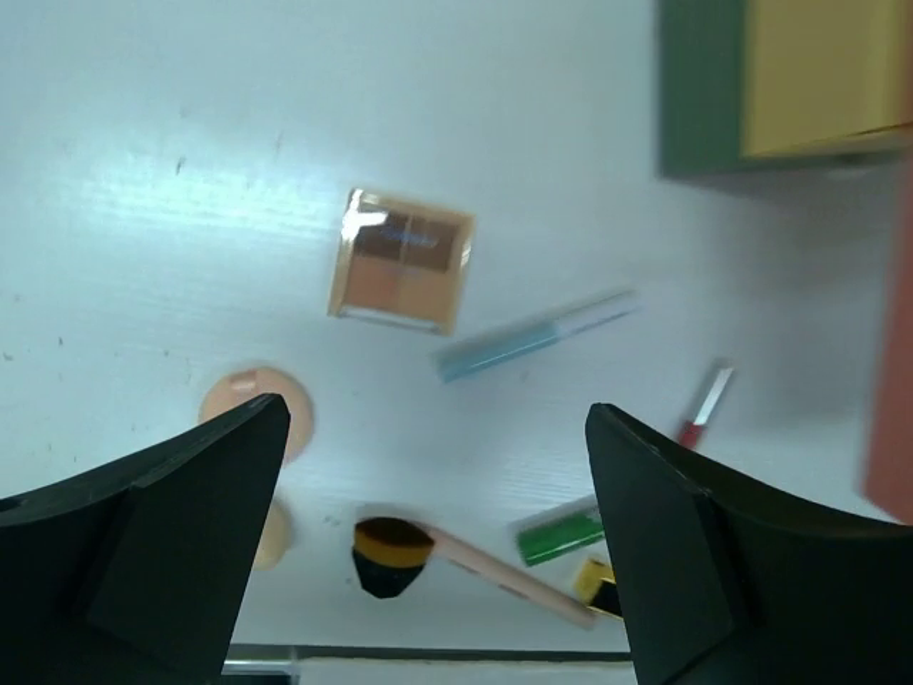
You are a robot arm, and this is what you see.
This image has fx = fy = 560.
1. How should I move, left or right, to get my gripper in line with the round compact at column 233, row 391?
left
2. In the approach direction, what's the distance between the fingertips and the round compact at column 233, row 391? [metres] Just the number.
0.087
